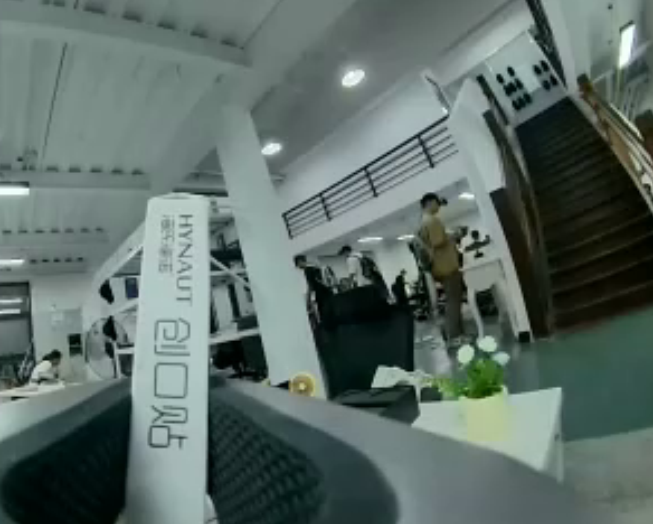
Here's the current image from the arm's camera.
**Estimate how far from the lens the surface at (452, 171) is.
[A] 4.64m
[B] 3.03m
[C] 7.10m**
C

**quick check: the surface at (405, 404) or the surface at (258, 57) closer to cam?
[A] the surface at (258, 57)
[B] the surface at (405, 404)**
B

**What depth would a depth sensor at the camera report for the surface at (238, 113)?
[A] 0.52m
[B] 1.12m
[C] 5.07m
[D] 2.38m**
D

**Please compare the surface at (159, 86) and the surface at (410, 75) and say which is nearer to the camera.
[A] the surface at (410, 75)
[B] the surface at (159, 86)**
B

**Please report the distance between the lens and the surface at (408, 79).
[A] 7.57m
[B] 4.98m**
A

